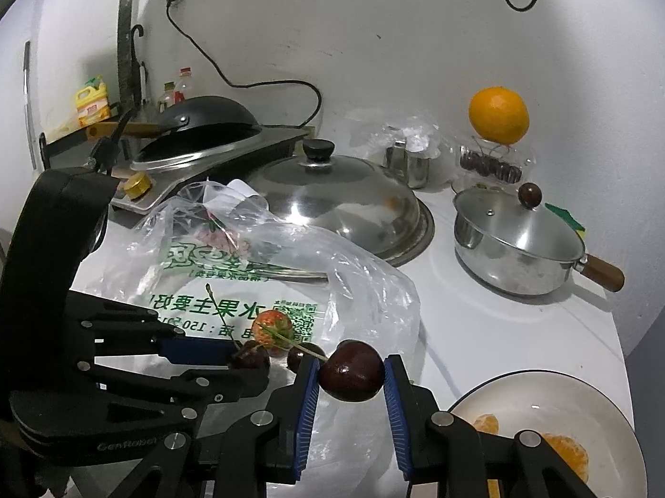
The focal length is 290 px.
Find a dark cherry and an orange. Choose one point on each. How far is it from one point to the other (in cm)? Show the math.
Dark cherry: at (353, 375), depth ≈ 11.0 cm
Orange: at (498, 113), depth ≈ 31.3 cm
Offset in the image plane ≈ 33.8 cm
Depth offset = 31.3 - 11.0 = 20.3 cm
Straight-line distance = √(offset in the image plane² + depth offset²) = √(33.8² + 20.3²) = 39.4 cm
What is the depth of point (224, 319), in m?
0.24
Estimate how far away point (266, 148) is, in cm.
45.2
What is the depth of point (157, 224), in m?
0.24
